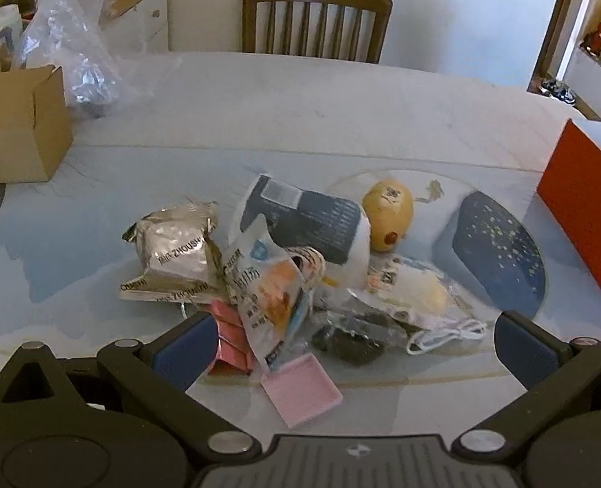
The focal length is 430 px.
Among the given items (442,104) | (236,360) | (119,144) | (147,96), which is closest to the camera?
(236,360)

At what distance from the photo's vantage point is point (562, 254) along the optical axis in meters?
0.41

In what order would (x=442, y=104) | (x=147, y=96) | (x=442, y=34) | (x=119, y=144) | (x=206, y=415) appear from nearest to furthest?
(x=206, y=415) → (x=119, y=144) → (x=147, y=96) → (x=442, y=104) → (x=442, y=34)

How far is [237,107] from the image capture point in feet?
1.86

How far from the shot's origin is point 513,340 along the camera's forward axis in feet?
0.38

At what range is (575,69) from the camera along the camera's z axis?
8.166 ft

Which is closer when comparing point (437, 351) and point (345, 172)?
point (437, 351)

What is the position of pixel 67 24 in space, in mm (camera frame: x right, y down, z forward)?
(-296, -256, 421)

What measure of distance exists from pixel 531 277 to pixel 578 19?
306.5 cm

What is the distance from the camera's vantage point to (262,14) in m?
1.18

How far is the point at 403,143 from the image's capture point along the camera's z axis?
0.53 m

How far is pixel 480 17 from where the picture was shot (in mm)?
1188

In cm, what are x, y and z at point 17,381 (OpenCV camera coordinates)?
(-6.3, 3.1, 7.6)

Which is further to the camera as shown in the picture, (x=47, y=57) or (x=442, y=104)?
(x=442, y=104)

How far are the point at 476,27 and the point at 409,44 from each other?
24.3cm

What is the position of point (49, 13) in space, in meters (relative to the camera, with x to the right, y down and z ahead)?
(-0.317, -0.267, 0.402)

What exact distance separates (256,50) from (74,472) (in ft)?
4.51

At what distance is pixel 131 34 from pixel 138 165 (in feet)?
1.09

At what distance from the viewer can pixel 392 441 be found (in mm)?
62

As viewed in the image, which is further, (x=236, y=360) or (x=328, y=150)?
(x=328, y=150)

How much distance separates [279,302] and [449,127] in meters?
0.42

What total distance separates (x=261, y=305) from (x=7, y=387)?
0.766 feet

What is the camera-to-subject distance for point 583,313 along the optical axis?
0.35 metres
